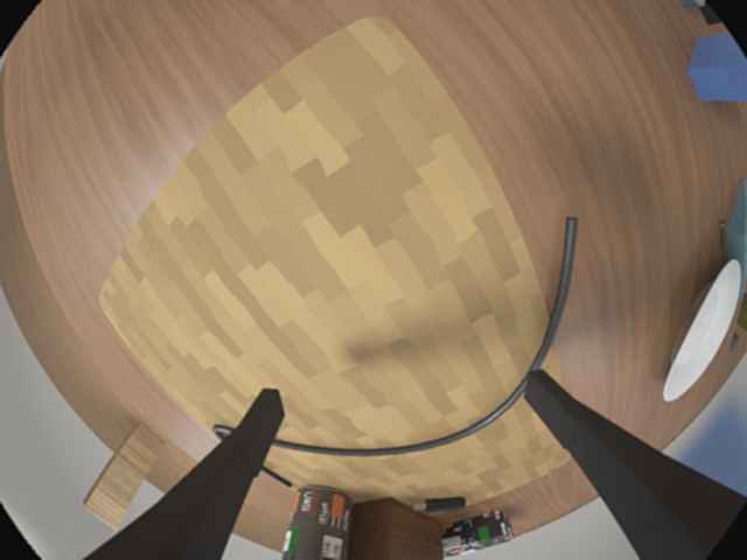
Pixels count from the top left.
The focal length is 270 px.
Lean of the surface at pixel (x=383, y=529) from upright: 0 degrees
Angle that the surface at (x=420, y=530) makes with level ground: 90 degrees
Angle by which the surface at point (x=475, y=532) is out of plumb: 0 degrees
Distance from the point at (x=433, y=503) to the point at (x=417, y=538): 0.046 metres
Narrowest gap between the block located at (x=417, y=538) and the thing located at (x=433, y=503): 0.009 metres
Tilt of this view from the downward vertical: 22 degrees
